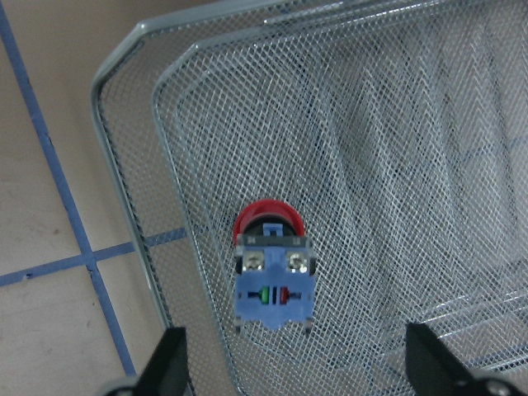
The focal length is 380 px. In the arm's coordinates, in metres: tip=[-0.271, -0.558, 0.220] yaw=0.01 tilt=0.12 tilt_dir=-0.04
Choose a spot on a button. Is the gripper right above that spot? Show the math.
Button: at (272, 276)
Spot straight below the gripper: (275, 288)
Gap right in the picture: about -0.001 m
Gap up in the picture: about 0.007 m
Picture right, in the arm's axes = (cos(yaw), sin(yaw)) = (cos(0.01), sin(0.01)) = (1.000, 0.010)
Picture up, in the arm's axes = (-sin(yaw), cos(yaw)) = (-0.010, 1.000)
Move = gap right * picture right + gap up * picture up = -0.001 * (1.000, 0.010) + 0.007 * (-0.010, 1.000) = (-0.001, 0.007) m
New position = tip + move = (-0.271, -0.558) + (-0.001, 0.007) = (-0.272, -0.551) m
Length of the move = sqrt((-0.001)^2 + 0.007^2) = 0.007 m
Lined up (within 0.02 m)? 0.007 < 0.02, so yes
